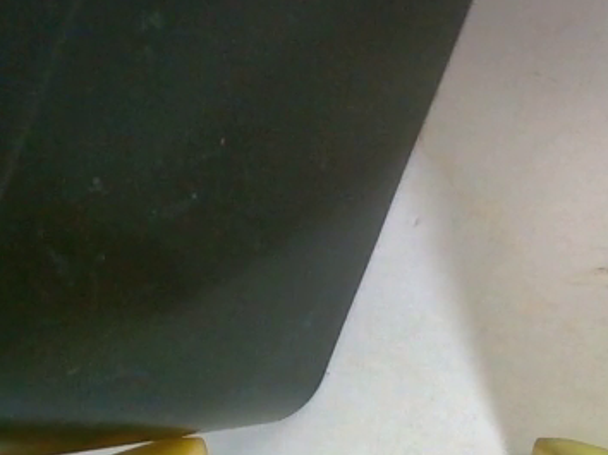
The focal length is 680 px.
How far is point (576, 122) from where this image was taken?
0.323 feet

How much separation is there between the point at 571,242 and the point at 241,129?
5.4cm

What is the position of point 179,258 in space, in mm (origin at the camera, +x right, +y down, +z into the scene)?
(-12, 3, 67)

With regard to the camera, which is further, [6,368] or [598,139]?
[598,139]

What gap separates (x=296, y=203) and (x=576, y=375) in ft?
0.154

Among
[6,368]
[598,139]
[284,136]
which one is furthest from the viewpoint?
[598,139]

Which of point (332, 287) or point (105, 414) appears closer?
point (105, 414)

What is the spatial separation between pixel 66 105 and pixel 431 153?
6.9 centimetres

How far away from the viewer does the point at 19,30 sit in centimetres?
4.6

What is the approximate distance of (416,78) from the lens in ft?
0.332

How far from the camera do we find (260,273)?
0.268 feet

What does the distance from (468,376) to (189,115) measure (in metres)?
0.061

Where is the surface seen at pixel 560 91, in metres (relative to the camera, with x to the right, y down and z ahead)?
(0.039, -0.021, 0.100)

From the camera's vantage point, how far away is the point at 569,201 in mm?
97

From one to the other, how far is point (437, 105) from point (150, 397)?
6.5cm

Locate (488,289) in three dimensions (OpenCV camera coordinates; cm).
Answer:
(2.8, 0.9, 10.0)

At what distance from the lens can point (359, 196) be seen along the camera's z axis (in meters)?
0.098

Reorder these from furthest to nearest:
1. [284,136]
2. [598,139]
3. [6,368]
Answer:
[598,139], [284,136], [6,368]

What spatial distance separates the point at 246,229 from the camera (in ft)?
0.248

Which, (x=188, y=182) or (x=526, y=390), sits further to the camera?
(x=526, y=390)

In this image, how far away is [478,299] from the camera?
0.330 feet

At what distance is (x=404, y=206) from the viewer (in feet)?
0.356
